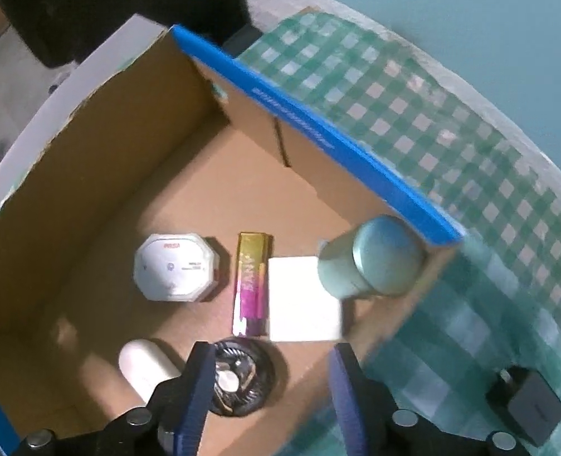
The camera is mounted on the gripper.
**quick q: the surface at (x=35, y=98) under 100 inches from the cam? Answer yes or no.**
yes

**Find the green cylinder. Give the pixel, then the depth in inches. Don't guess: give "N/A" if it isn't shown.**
(x=370, y=256), 7 inches

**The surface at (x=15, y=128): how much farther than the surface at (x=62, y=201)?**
40 inches

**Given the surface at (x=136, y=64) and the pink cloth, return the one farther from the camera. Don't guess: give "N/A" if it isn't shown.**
N/A

